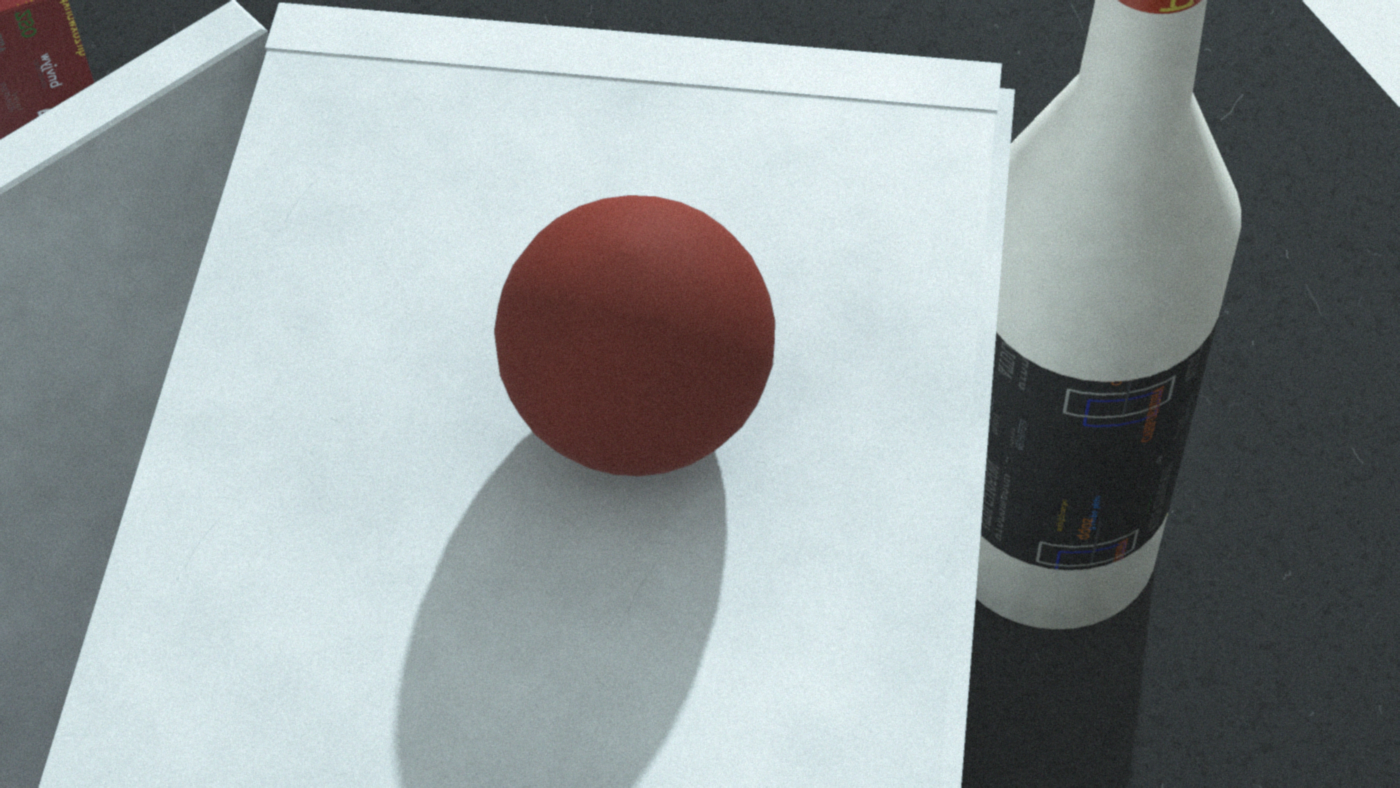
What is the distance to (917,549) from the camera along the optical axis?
50.5cm

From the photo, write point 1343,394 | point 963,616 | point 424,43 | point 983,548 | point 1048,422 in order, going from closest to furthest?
point 963,616, point 424,43, point 1048,422, point 983,548, point 1343,394

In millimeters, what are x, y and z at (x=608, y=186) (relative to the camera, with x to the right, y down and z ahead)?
(-21, -47, 561)

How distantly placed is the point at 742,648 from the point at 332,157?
0.158m

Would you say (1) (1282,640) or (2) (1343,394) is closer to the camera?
(1) (1282,640)

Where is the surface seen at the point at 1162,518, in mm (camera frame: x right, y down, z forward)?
(157, 42, 842)

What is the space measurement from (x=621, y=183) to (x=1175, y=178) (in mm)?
204

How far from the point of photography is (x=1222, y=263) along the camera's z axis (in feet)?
2.378

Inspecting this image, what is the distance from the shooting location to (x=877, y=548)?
505 mm

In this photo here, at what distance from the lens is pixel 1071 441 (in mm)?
775

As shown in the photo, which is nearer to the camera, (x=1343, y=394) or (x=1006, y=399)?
(x=1006, y=399)

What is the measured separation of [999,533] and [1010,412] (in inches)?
2.72

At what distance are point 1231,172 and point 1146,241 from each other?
29.7cm

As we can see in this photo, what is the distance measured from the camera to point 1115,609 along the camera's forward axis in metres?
0.870

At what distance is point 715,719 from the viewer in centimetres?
48.4

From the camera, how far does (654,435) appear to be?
18.99 inches

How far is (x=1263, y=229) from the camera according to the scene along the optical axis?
0.971 metres

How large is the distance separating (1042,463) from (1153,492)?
47mm

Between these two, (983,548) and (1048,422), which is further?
(983,548)

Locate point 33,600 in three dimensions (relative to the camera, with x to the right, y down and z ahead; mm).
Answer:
(-180, 56, 672)

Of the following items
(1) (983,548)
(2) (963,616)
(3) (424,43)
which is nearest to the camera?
(2) (963,616)

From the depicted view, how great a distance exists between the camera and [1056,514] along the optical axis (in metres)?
0.810

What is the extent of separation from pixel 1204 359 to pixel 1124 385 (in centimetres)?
3.6
